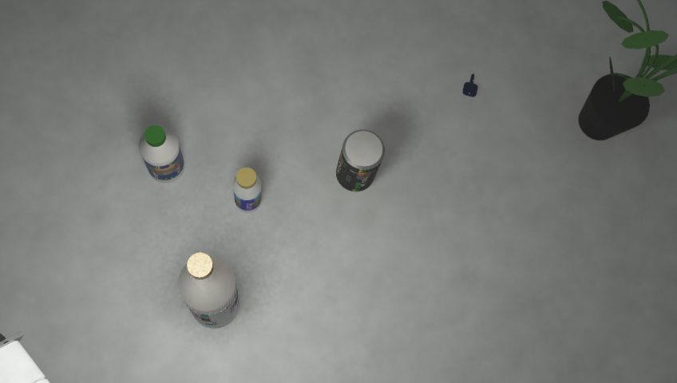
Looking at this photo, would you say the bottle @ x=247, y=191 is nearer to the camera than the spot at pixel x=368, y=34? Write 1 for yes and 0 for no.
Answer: 1
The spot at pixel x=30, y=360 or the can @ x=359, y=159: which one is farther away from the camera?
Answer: the can @ x=359, y=159
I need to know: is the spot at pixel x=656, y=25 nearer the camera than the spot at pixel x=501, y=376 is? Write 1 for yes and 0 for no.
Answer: 0
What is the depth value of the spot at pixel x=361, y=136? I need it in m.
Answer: about 1.18 m
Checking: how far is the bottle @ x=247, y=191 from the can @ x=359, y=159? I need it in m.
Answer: about 0.18 m
